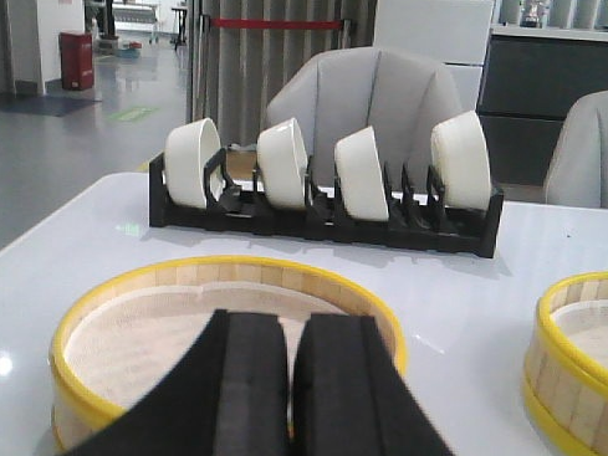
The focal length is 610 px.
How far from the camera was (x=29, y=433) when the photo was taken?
1.255 ft

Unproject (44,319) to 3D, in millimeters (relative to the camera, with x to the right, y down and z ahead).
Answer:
(-219, 78, 514)

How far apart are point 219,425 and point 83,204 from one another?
2.477 feet

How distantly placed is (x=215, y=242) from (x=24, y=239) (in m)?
0.208

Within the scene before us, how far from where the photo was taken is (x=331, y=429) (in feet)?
0.270

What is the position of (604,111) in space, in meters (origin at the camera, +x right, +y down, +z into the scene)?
(0.530, -0.206, 1.092)

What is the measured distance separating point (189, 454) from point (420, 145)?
4.990 ft

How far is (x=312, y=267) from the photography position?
486 mm

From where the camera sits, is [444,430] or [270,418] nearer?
[270,418]

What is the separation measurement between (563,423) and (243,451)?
0.382 metres

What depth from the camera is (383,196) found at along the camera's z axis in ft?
2.281

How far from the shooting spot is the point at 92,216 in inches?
29.42

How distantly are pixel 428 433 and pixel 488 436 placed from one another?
366 mm

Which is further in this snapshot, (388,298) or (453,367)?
(388,298)

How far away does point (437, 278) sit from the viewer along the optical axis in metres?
0.651

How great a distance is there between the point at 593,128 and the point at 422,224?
52.8 cm

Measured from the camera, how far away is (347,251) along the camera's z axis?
2.304 feet

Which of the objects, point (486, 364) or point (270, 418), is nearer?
point (270, 418)

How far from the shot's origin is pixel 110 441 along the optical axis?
7.4 centimetres

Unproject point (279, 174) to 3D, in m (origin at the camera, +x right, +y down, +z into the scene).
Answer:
(-0.029, -0.063, 0.713)

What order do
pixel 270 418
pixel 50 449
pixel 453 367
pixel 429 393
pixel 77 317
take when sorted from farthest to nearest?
pixel 453 367 > pixel 429 393 > pixel 77 317 > pixel 50 449 > pixel 270 418

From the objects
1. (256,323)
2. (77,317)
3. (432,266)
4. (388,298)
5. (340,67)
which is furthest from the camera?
(340,67)

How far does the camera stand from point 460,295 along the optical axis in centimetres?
61.6
